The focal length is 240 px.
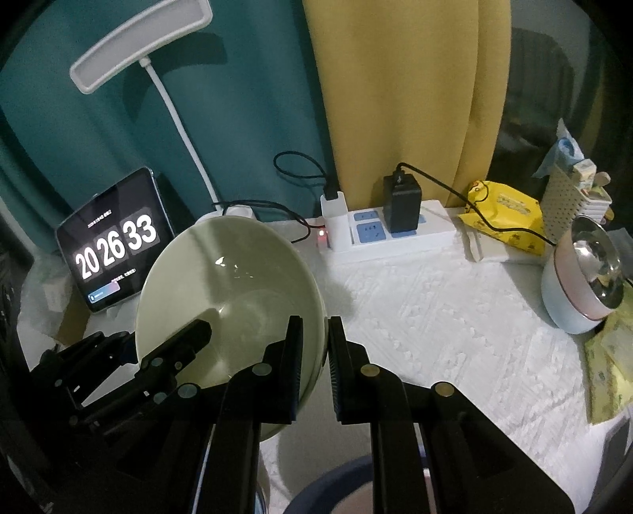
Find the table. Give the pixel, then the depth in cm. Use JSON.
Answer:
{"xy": [435, 316], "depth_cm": 24.7}

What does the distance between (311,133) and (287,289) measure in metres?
0.243

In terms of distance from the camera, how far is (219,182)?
30.3 cm

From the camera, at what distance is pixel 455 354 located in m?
0.214

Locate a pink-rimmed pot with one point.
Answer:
[581,285]

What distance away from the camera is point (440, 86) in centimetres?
18.0

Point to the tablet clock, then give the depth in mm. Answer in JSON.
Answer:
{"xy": [113, 241], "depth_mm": 294}

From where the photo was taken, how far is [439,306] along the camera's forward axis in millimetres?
253

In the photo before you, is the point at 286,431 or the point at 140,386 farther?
the point at 286,431

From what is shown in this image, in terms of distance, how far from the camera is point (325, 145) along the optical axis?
0.316 meters

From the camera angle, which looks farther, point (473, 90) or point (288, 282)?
point (473, 90)

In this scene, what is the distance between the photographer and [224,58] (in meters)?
0.187

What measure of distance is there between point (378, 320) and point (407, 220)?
12.6 cm

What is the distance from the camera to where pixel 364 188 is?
31.5 cm

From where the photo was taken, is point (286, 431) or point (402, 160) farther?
point (402, 160)

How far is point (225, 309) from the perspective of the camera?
0.544ft

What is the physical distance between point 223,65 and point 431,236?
1.075 ft

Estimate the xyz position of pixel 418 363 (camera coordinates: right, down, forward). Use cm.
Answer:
(10.9, 10.9, 22.0)

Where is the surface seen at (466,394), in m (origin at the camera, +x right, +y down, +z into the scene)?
(0.155, 0.138, 0.184)

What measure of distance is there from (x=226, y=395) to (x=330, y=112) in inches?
10.40
